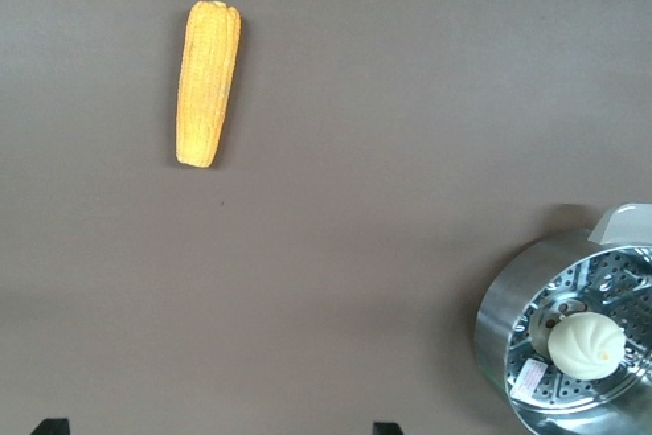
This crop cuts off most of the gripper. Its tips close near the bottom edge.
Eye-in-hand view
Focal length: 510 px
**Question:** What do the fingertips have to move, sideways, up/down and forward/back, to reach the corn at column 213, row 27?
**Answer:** 29 mm to the left; 225 mm up; 332 mm forward

